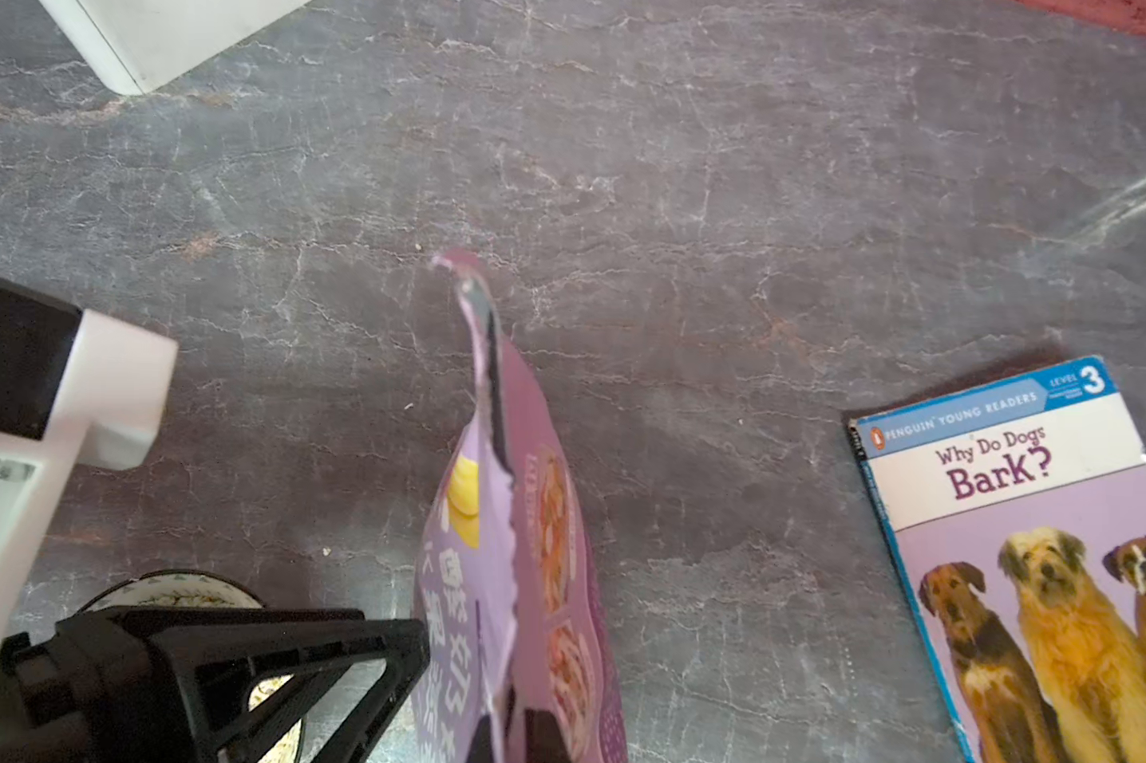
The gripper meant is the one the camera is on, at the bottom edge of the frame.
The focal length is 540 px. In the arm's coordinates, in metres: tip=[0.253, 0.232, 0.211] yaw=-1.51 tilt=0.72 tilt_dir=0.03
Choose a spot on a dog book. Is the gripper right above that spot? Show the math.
Dog book: at (1113, 736)
Going straight down, the gripper lands at: (504, 639)
Error right in the picture ≈ 0.324 m
Error up in the picture ≈ -0.044 m
Picture right, in the arm's axes = (cos(yaw), sin(yaw)) = (cos(-1.51), sin(-1.51)) = (0.061, -0.998)
Picture up, in the arm's axes = (-sin(yaw), cos(yaw)) = (0.998, 0.061)
Move = error right × picture right + error up × picture up = 0.324 × (0.061, -0.998) + (-0.044) × (0.998, 0.061) = (-0.024, -0.326) m
New position = tip + move = (0.253, 0.232) + (-0.024, -0.326) = (0.229, -0.094) m
Distance to move = √((-0.024)² + (-0.326)²) = 0.327 m
Lined up (within 0.02 m)? 0.327 ≥ 0.02, so no
